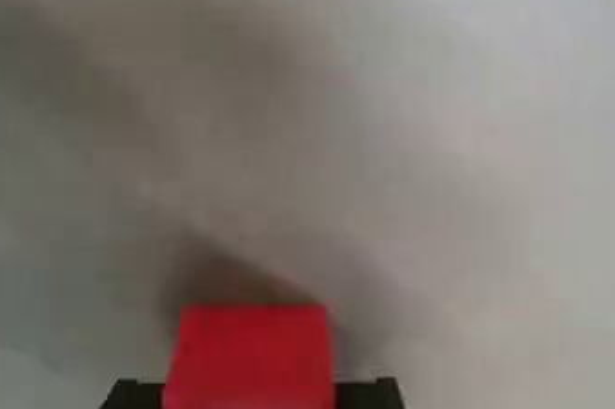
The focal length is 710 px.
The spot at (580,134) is 0.0 cm above the tabletop.
